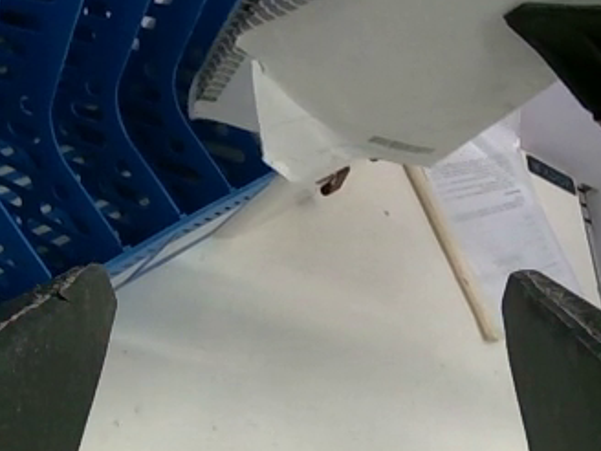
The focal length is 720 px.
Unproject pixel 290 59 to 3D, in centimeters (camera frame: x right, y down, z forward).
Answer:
(-0.5, -9.2, 39.6)

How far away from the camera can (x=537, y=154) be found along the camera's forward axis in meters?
1.079

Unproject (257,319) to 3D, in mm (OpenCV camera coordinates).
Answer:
(-38, 85, 658)

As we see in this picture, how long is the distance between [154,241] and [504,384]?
494mm

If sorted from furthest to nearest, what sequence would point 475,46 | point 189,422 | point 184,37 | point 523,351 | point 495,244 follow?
point 495,244, point 189,422, point 184,37, point 475,46, point 523,351

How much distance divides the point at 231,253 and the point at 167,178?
0.143 m

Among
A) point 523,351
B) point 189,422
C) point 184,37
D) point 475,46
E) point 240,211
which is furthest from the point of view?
point 240,211

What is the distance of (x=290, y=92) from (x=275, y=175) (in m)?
0.157

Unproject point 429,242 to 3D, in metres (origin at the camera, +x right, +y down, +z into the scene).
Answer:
(0.152, 0.020, 0.839)

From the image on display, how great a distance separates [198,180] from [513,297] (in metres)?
0.420

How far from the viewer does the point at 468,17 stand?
0.359m

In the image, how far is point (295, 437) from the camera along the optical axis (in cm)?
62.6

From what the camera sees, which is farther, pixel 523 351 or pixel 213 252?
pixel 213 252

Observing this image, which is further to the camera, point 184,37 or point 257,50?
point 184,37

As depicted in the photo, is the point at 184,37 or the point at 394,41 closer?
the point at 394,41

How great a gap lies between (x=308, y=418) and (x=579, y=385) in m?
0.559

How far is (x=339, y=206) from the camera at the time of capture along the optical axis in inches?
30.79

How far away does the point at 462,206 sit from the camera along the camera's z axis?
0.899 m

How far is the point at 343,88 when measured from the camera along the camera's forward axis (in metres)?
0.415

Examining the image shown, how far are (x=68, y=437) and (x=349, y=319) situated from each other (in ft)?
1.959

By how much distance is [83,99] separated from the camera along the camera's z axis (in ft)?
1.688

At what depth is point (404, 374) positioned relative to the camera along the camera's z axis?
2.385ft

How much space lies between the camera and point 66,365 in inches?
5.11
